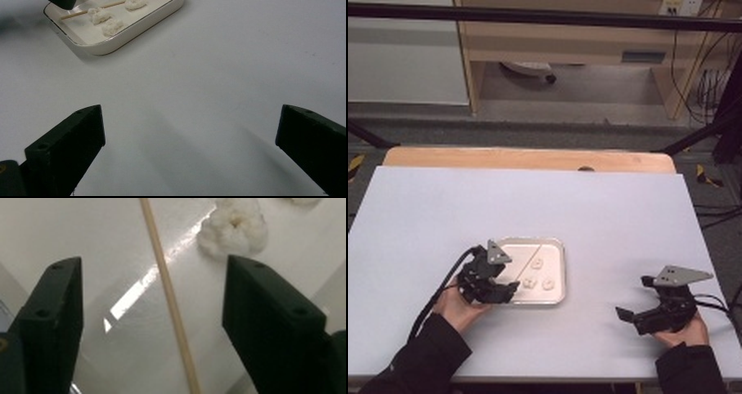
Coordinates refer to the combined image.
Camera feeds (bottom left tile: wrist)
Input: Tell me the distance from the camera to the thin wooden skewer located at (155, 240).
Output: 13.4 cm
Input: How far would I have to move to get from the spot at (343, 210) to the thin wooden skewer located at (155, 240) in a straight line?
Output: 7.6 cm
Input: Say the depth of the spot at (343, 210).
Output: 14.8 cm
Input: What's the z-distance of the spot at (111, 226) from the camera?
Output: 13.6 cm
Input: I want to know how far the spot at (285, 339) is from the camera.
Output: 7.3 cm
